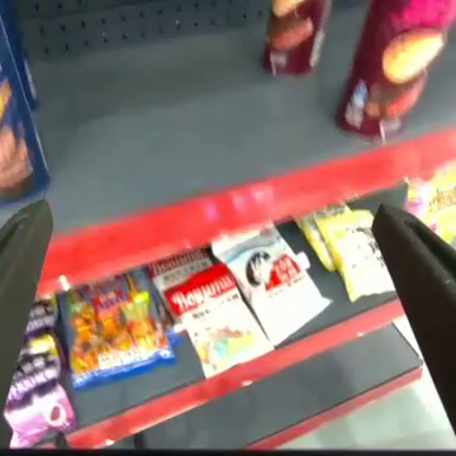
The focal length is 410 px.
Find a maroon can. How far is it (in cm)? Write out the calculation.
Pixel: (403, 38)
Endpoints: (356, 50), (426, 72)
Apparent span = sqrt((426 - 356)^2 + (72 - 50)^2) = 73 px
True span ≈ 6.3 cm
Distance = focal length * true span / apparent span = 410 * 6.3 / 73 = 35.4 cm
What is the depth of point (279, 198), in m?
0.365
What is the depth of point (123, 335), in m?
0.669
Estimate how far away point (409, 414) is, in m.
1.108
